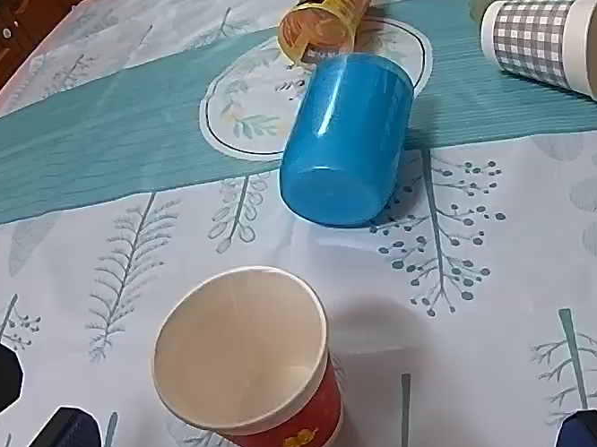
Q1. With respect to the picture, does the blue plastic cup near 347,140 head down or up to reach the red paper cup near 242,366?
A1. Down

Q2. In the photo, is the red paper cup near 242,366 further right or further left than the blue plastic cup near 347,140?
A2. Left

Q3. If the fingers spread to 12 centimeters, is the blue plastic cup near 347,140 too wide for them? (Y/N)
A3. N

